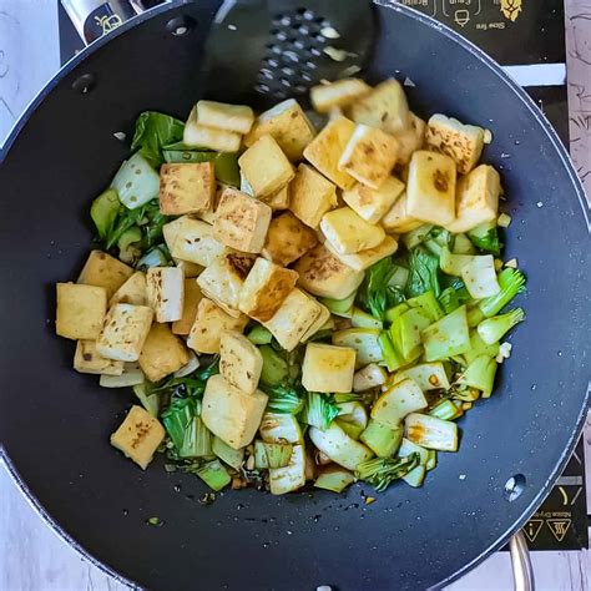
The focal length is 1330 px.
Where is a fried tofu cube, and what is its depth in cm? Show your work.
Position in the image: (432, 187)
Edge pixels: (429, 152), (435, 223)
Apparent size = sqrt((435 - 429)**2 + (223 - 152)**2) = 71 px
Real size ~ 3.5 cm
Depth = focal length * real size / apparent size = 1330 * 3.5 / 71 = 65.6 cm
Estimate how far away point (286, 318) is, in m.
0.669
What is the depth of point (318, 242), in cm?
68.7
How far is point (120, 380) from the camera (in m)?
0.694
